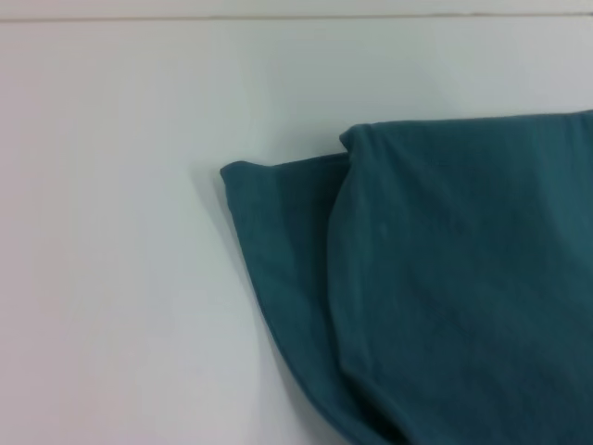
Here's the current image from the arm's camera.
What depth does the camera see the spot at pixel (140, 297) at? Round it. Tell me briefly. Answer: Maybe 22 cm.
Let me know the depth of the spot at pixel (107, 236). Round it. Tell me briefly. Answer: It's about 23 cm away.
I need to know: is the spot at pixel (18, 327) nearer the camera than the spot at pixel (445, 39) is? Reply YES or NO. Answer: YES
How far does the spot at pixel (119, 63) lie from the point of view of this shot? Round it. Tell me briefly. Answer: Roughly 27 cm from the viewpoint.
